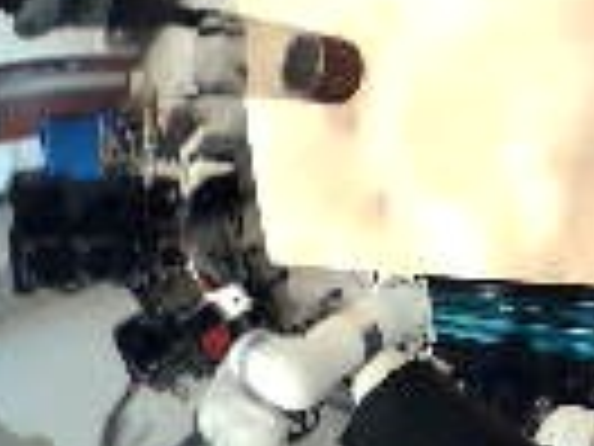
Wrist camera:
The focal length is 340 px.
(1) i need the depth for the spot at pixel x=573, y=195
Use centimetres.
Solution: 31.7 centimetres.
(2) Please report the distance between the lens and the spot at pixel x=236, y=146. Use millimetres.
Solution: 1631 millimetres.
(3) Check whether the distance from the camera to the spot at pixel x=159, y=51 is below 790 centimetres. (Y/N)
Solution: Y.
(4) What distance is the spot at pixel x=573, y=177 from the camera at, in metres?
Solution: 0.314 metres.
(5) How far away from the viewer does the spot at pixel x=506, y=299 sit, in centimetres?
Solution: 45.8 centimetres.
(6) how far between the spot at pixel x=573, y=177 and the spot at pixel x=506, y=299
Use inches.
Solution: 9.2 inches.
